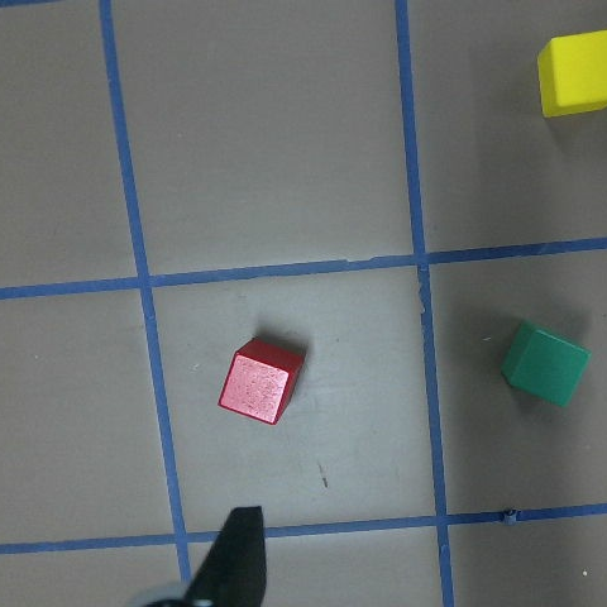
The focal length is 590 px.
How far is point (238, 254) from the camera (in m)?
0.500
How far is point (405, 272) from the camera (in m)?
0.500
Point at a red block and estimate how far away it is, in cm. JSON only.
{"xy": [261, 378], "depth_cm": 46.5}
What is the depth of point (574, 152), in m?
0.484
